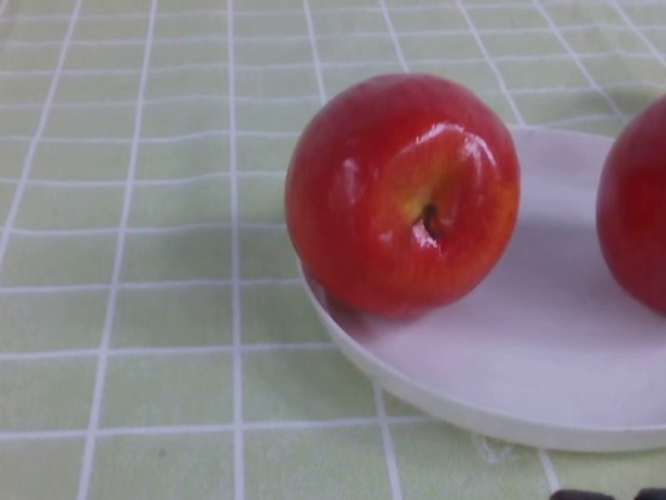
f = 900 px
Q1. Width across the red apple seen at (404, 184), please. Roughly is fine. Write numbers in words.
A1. Eight centimetres.

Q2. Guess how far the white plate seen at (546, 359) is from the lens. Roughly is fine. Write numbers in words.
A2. Thirty-one centimetres.

